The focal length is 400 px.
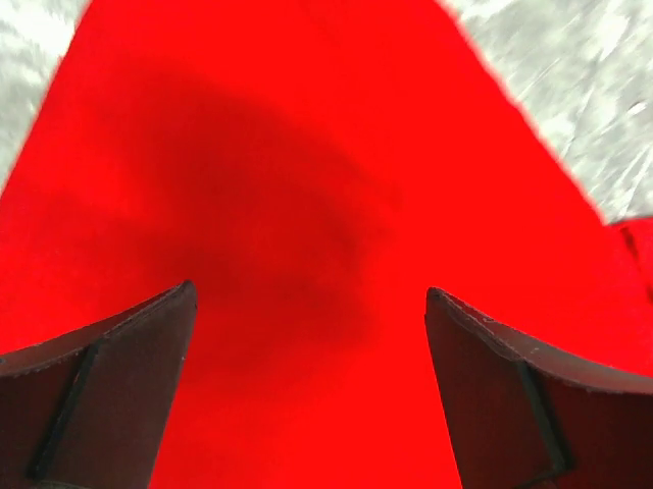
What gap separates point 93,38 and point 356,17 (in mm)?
127

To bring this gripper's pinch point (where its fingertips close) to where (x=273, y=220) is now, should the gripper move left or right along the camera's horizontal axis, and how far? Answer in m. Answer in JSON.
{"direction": "left", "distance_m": 0.023}

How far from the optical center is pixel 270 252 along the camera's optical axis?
8.97 inches

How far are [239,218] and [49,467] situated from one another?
154mm

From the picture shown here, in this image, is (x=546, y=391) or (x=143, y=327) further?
(x=143, y=327)

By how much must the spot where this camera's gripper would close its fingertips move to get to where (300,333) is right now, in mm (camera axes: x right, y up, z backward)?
(-9, -36, -97)

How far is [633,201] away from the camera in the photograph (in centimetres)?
33.9

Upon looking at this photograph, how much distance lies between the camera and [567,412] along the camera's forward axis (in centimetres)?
6.1

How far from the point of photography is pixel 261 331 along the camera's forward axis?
0.24 metres

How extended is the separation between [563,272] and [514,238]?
0.248 ft

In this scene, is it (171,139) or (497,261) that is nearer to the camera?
(171,139)

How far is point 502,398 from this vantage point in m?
0.08

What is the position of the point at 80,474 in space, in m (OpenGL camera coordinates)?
(-0.051, -0.047, -0.082)

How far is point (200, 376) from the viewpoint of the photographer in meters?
0.23

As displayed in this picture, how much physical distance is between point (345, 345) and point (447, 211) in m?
0.11

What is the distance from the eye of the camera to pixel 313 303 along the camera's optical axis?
0.24 meters

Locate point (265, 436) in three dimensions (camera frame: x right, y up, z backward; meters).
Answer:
(-0.038, -0.120, -0.251)

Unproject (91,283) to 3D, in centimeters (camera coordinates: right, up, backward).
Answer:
(-11.7, -1.8, -19.9)

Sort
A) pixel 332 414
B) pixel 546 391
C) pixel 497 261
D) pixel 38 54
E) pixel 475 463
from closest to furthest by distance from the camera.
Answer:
pixel 546 391 → pixel 475 463 → pixel 38 54 → pixel 332 414 → pixel 497 261

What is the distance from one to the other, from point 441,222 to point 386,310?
0.07 m

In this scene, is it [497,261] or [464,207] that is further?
[497,261]

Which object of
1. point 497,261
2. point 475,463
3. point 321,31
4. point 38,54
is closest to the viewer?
point 475,463

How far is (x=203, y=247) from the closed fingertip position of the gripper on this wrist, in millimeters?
90

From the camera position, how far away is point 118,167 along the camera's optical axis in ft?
0.62

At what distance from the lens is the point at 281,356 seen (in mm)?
244

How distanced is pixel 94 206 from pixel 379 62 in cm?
16.6

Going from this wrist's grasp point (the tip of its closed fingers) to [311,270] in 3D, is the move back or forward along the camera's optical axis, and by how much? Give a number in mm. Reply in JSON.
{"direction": "forward", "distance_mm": 90}
